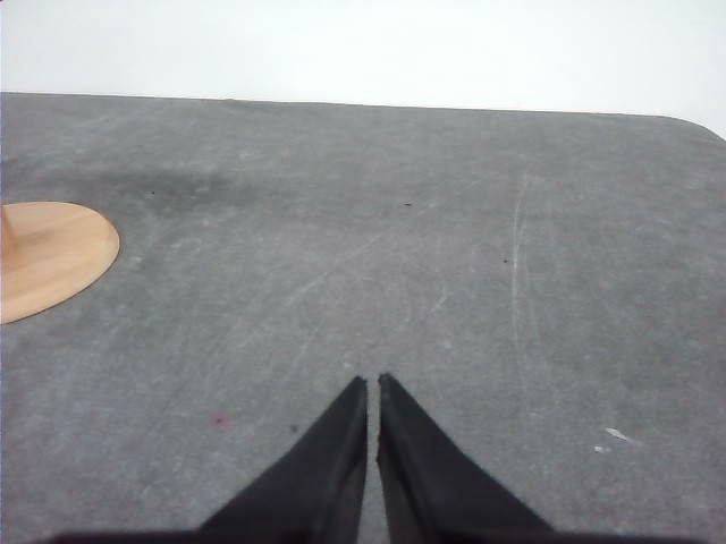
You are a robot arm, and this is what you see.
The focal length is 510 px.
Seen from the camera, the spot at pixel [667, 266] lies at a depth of 37.8 centimetres.
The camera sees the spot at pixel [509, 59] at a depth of 64.8 centimetres.
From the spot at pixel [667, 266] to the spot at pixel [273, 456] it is 31.0 centimetres.
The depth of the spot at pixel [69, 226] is 38.4 centimetres.
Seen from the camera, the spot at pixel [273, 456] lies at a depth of 23.7 centimetres.
